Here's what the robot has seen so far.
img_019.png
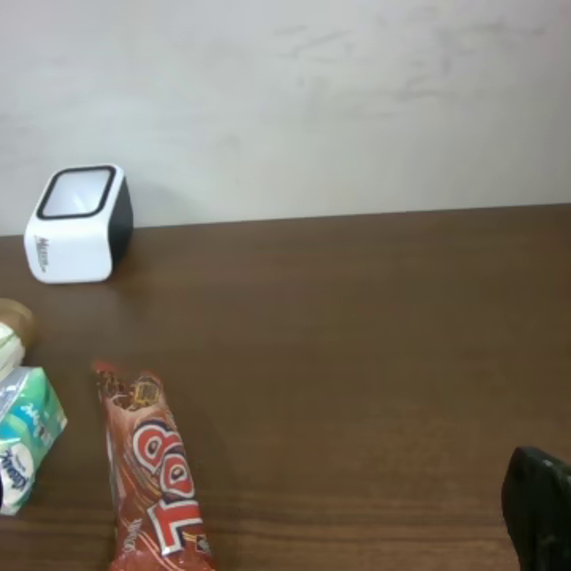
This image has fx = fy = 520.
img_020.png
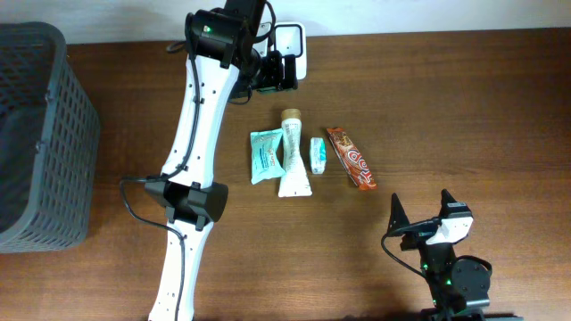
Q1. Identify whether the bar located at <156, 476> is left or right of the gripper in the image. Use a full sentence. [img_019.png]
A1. The bar located at <156, 476> lies to the gripper's left.

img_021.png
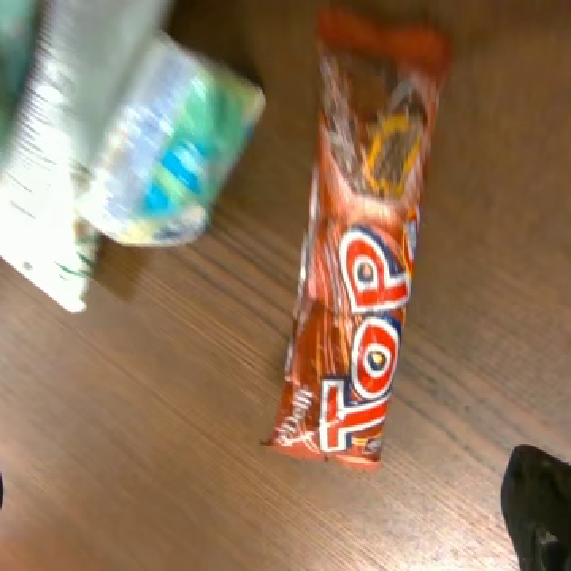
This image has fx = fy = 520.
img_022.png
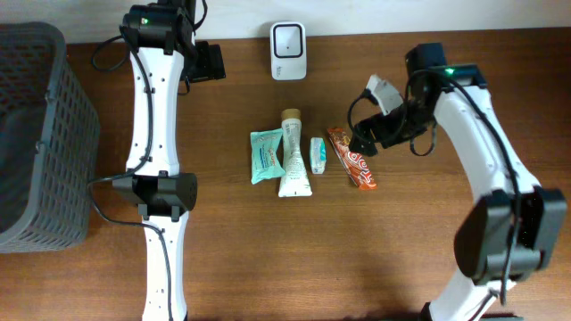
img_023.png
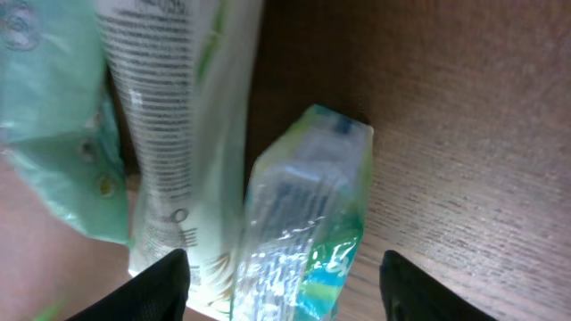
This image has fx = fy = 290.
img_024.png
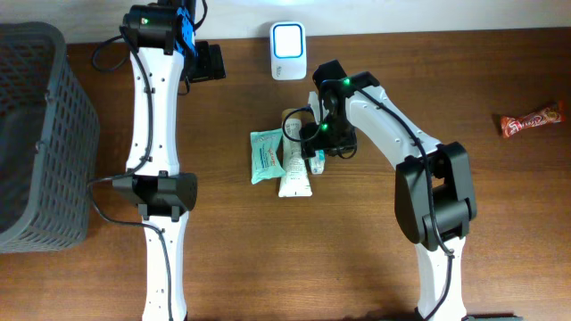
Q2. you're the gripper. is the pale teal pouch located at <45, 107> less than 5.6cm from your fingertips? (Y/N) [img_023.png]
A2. N.

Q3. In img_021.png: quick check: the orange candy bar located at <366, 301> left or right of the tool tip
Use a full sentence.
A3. With the gripper as reference, the orange candy bar located at <366, 301> sits to the right.

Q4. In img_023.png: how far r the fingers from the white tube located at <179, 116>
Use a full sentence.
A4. The white tube located at <179, 116> lies roughly 5.7cm from the fingertips.

